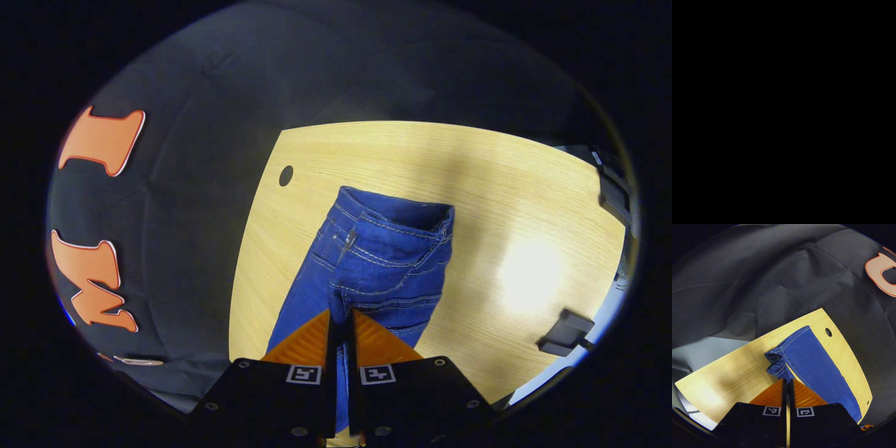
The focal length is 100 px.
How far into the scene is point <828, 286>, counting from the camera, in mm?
509
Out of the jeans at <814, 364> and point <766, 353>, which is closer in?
point <766, 353>
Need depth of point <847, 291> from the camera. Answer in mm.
452
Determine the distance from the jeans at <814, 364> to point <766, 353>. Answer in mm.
197
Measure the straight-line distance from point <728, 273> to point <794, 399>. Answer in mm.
577
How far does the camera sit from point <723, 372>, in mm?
201
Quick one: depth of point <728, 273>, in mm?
342
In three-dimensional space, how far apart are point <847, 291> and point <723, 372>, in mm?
714
